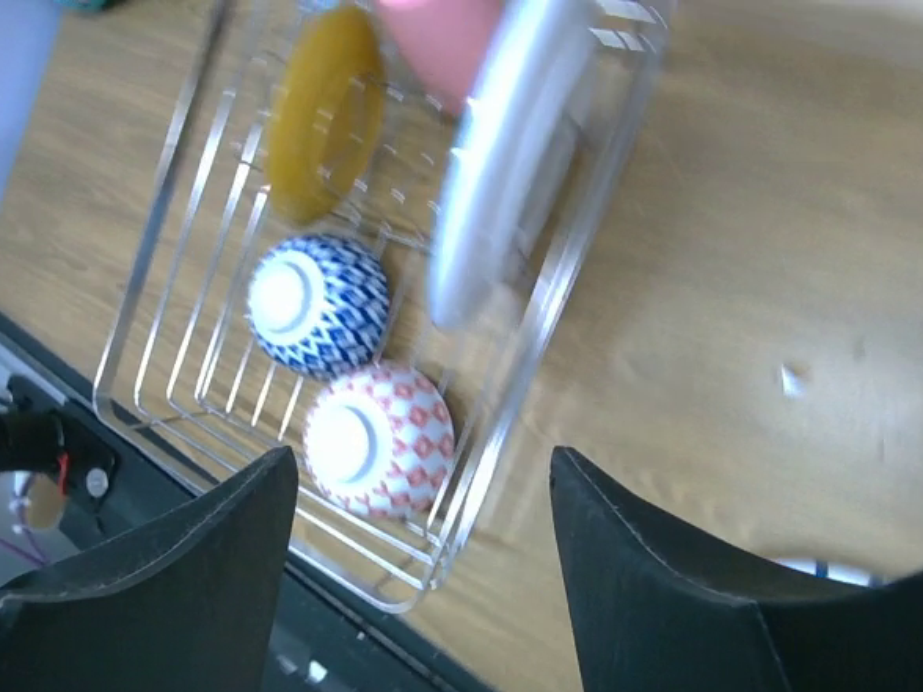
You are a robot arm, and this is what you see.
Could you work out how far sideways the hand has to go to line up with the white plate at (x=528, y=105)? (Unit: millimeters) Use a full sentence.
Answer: Taken left-right from the claw, the white plate at (x=528, y=105) is located 42 millimeters to the right.
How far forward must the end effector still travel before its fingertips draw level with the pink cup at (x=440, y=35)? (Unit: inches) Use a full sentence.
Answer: For the fingertips to be even with the pink cup at (x=440, y=35), the arm must advance 12.0 inches.
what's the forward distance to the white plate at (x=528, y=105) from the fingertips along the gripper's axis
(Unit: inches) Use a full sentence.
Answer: The axial distance from the jaws to the white plate at (x=528, y=105) is 7.0 inches.
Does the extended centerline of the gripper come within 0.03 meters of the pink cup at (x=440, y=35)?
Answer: yes
